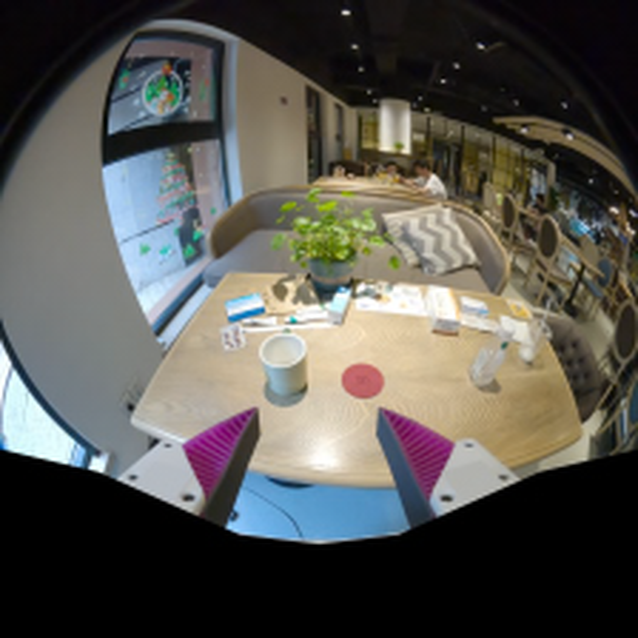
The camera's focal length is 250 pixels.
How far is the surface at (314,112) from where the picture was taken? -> 3.19 m
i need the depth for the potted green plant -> 0.63 m
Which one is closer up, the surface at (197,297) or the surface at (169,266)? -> The surface at (169,266)
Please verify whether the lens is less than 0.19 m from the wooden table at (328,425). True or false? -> False
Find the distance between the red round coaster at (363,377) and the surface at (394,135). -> 5.28 m
